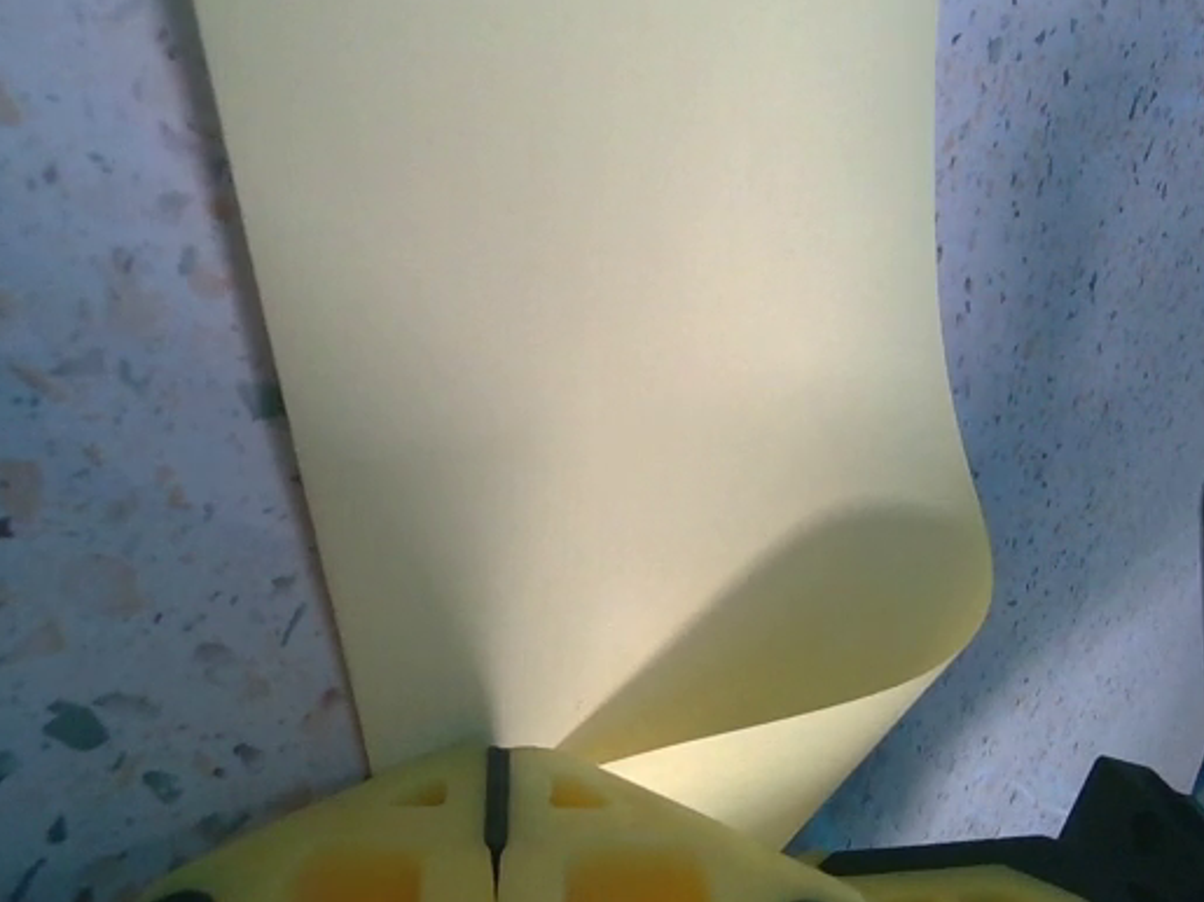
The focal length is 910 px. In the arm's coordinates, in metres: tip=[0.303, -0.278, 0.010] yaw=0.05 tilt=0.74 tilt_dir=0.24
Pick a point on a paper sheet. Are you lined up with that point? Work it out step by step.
Paper sheet: at (583, 164)
Where the gripper would land if lowered straight down: (483, 784)
Offset right in the picture ≈ 0.011 m
Offset up in the picture ≈ 0.062 m
Picture right, in the arm's axes = (cos(yaw), sin(yaw)) = (cos(0.05), sin(0.05)) = (0.999, 0.050)
Picture up, in the arm's axes = (-sin(yaw), cos(yaw)) = (-0.050, 0.999)
Move = offset right × picture right + offset up × picture up = 0.011 × (0.999, 0.050) + 0.062 × (-0.050, 0.999) = (0.008, 0.062) m
New position = tip + move = (0.303, -0.278) + (0.008, 0.062) = (0.311, -0.216) m
Distance to move = √(0.008² + 0.062²) = 0.063 m
Lined up (within 0.02 m)? 0.063 ≥ 0.02, so no
